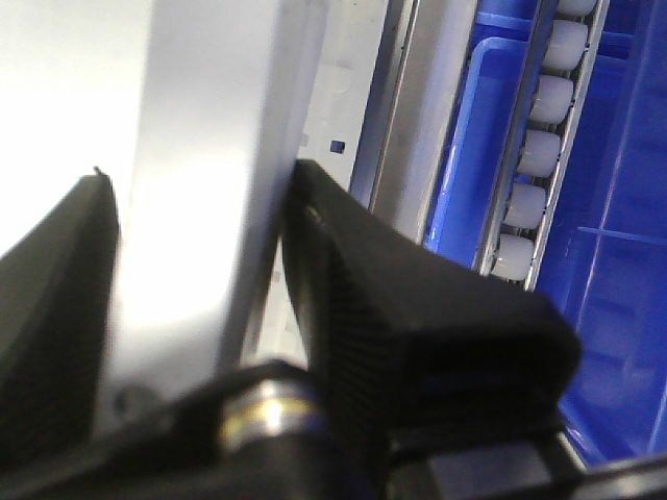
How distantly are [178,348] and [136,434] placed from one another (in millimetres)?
31

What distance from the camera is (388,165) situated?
0.887ft

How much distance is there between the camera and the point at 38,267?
78 millimetres

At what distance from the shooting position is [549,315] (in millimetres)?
61

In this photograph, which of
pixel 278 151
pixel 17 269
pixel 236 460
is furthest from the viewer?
pixel 278 151

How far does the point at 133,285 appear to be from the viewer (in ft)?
0.285

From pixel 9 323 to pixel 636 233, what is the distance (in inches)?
10.65

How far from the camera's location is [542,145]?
12.27 inches

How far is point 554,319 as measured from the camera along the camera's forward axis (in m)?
0.060

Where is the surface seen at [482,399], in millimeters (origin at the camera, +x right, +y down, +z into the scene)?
(18, 20, 62)

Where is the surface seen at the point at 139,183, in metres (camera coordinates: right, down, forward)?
(-0.034, -0.008, 0.090)

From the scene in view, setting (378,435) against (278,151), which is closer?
(378,435)

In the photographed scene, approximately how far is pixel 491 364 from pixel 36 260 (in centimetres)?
6.8

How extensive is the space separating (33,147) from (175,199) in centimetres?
22.8

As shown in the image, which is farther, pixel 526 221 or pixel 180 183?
pixel 526 221

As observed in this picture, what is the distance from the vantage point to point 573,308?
11.48 inches

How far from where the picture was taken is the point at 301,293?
0.108m

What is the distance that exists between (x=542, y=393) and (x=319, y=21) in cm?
9.0

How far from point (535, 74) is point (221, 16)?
0.862 feet

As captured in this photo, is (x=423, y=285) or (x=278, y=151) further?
(x=278, y=151)

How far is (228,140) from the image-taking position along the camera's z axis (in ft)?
0.296

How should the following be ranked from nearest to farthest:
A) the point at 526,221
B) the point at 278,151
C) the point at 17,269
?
the point at 17,269, the point at 278,151, the point at 526,221

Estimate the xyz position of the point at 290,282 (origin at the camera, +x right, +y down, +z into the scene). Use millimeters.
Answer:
(-10, 12, 120)
